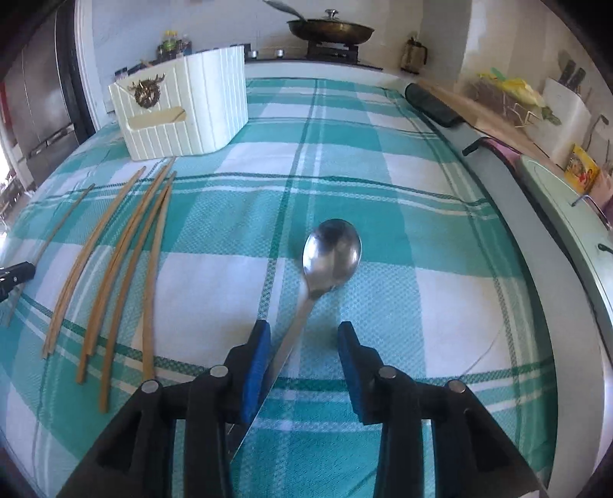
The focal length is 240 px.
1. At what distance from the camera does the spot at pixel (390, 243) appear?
6.4 inches
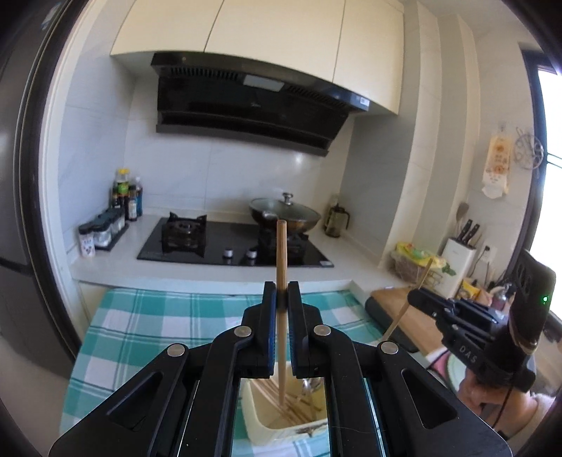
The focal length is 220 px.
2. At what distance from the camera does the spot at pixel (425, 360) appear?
15.7 inches
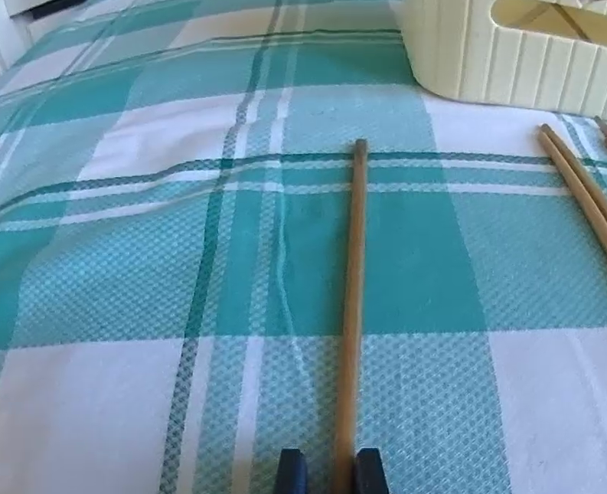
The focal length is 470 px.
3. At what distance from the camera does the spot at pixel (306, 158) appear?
8.3 inches
